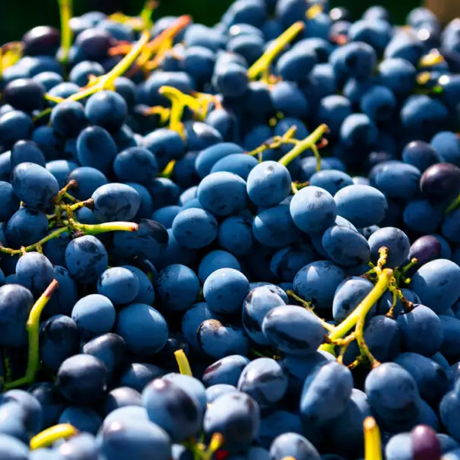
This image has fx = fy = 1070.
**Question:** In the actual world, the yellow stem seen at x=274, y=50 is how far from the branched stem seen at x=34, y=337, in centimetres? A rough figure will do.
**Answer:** 15 cm.

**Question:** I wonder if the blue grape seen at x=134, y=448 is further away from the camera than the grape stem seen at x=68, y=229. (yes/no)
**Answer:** No.

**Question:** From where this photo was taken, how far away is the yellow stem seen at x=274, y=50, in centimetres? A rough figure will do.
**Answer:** 35 cm.

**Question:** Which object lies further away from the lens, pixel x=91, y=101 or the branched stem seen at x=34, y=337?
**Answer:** Pixel x=91, y=101.

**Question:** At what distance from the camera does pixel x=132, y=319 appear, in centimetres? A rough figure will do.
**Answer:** 27 cm.

